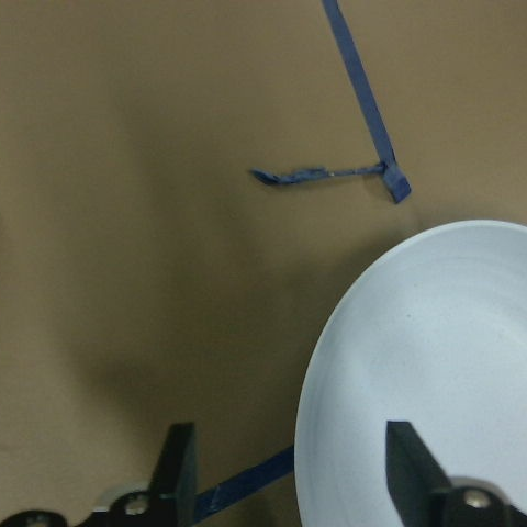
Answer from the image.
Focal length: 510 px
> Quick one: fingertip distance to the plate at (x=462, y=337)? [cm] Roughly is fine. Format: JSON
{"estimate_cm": 13}
